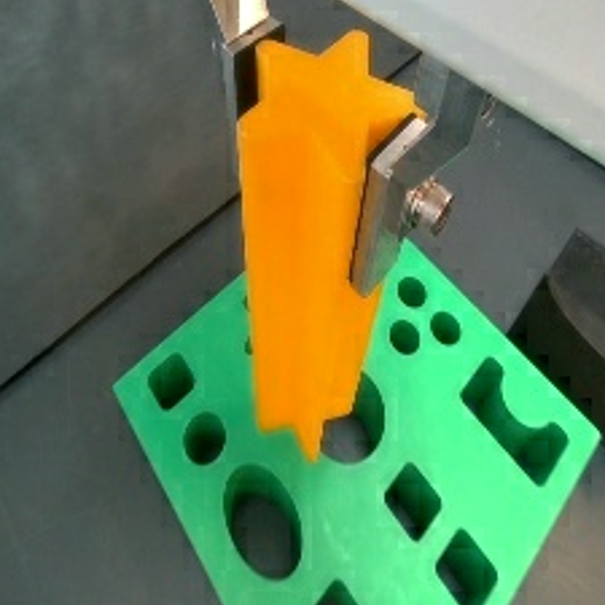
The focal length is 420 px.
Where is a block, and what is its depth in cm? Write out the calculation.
Position in the image: (471, 458)
Endpoints: (212, 584), (504, 337)
Size in pixels = sqrt((504 - 212)**2 + (584 - 337)**2) = 382 px
Actual size ~ 23.1 cm
Distance from the camera = focal length * actual size / size in pixels = 420 * 23.1 / 382 = 25.4 cm
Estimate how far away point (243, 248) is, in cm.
40.4
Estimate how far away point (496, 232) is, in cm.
41.8
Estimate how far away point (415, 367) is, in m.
0.292
